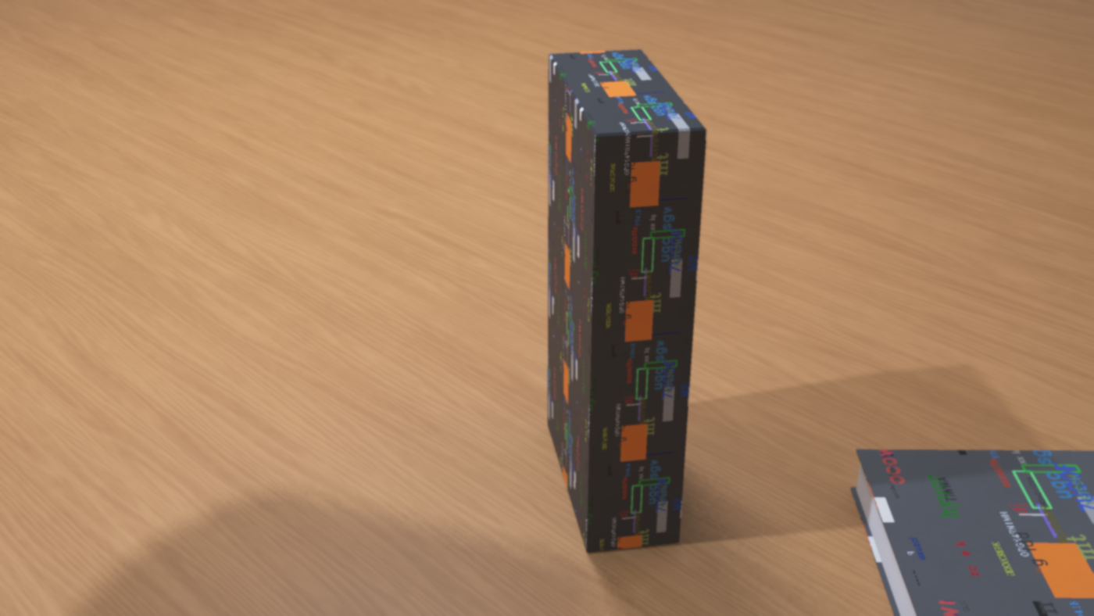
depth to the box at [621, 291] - 0.430 meters
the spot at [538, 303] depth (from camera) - 0.666 meters
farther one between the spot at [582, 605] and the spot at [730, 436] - the spot at [730, 436]
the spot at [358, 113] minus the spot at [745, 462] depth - 0.393 meters
